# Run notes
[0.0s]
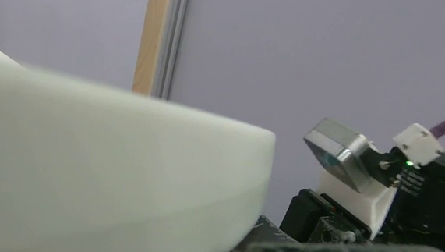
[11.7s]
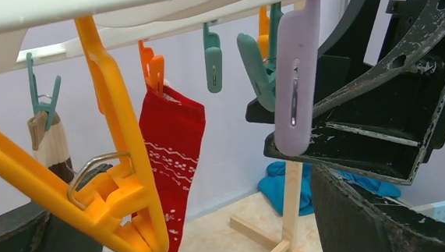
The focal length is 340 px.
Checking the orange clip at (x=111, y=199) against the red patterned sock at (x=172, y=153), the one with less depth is the orange clip.
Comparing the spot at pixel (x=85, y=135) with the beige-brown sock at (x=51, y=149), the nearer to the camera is the beige-brown sock at (x=51, y=149).
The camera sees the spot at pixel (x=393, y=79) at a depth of 17.6 cm.
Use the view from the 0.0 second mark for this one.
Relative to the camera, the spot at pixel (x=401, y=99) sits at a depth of 66.1 cm.
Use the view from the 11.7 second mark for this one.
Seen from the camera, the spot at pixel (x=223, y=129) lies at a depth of 74.5 cm.
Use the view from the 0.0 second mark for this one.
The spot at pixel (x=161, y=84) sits 88.6 cm from the camera.
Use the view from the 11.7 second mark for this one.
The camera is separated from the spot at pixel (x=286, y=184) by 55.2 cm.
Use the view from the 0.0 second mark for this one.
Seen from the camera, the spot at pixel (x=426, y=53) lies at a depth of 62.9 cm.
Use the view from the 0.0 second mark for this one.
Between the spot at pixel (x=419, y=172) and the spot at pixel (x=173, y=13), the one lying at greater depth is the spot at pixel (x=173, y=13).
